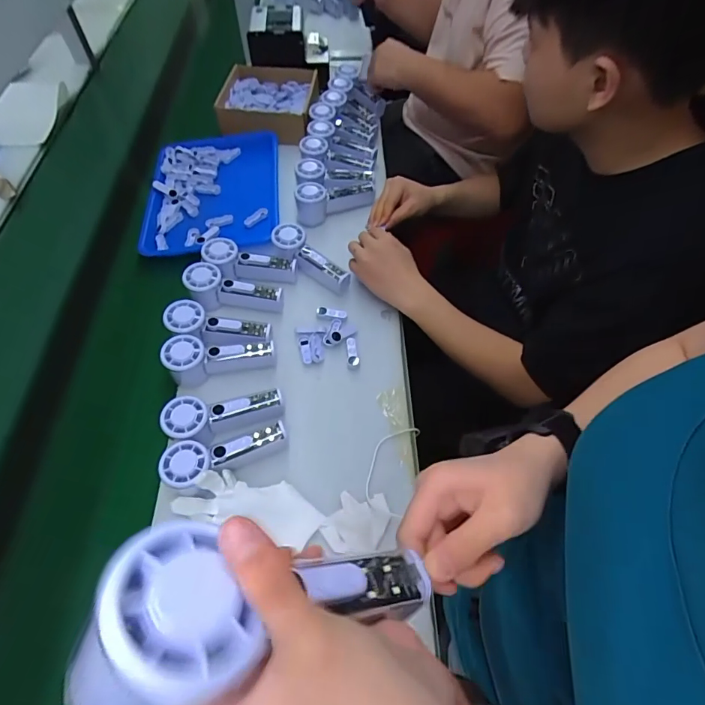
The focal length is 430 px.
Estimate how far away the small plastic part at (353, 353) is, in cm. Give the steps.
Endpoints: (351, 336), (354, 369)
Actual size ~ 5.1 cm
Size in pixels = sqrt((354 - 351)**2 + (369 - 336)**2) = 33 px
Depth = focal length * actual size / size in pixels = 430 * 5.1 / 33 = 66.5 cm
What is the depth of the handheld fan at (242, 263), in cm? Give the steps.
Endpoints: (201, 248), (296, 279)
Actual size ~ 16.7 cm
Size in pixels = sqrt((296 - 201)**2 + (279 - 248)**2) = 100 px
Depth = focal length * actual size / size in pixels = 430 * 16.7 / 100 = 71.8 cm
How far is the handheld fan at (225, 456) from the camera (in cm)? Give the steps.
Endpoints: (158, 473), (285, 446)
Actual size ~ 16.6 cm
Size in pixels = sqrt((285 - 158)**2 + (473 - 446)**2) = 130 px
Depth = focal length * actual size / size in pixels = 430 * 16.6 / 130 = 54.9 cm
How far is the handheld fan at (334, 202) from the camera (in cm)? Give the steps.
Endpoints: (295, 201), (374, 201)
Actual size ~ 14.9 cm
Size in pixels = 374 - 295 = 79 px
Depth = focal length * actual size / size in pixels = 430 * 14.9 / 79 = 81.1 cm
